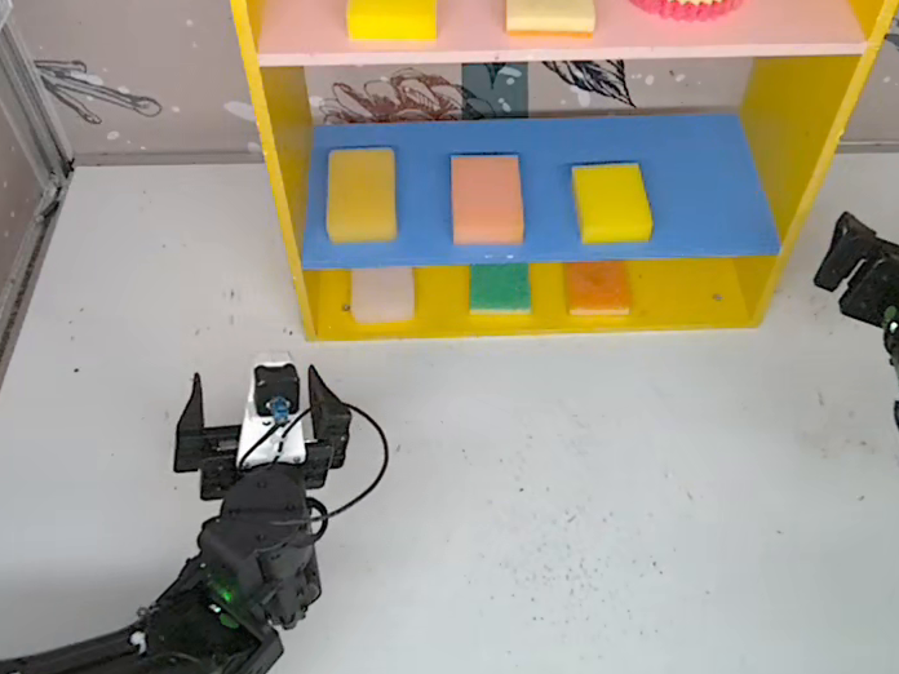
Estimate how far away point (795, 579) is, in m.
0.897
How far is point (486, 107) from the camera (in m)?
1.228
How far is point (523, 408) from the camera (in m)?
1.002
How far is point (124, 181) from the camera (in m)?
1.239
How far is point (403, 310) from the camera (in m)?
1.044
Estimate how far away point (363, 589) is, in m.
0.882
